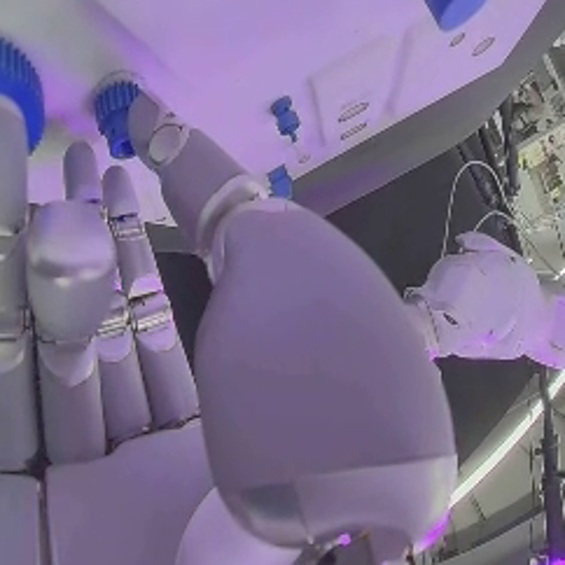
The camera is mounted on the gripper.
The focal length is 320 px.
Order the point at [377, 150] and the point at [316, 64] by distance to the camera: which is closest?
the point at [316, 64]
Distance, the point at [253, 10] to the point at [176, 267]? Answer in cm.
88.0 centimeters
The point at [288, 31] is how far from the camera? Answer in cm.
10.7 centimeters
Distance from camera: which is greater, the point at [253, 10] or the point at [176, 267]?
the point at [176, 267]
Determine the distance from the point at [323, 59] to the point at [377, 150]. Answer in cm.
26.0 centimeters
does the point at [332, 141] sit further than 63 centimeters away from the lens
no
What's the camera depth reading for the point at [323, 59]? Answer in cm.
15.3 centimeters
Let me check the distance from the point at [332, 141] to the point at [288, 31]. Answer in cm.
15.6 centimeters
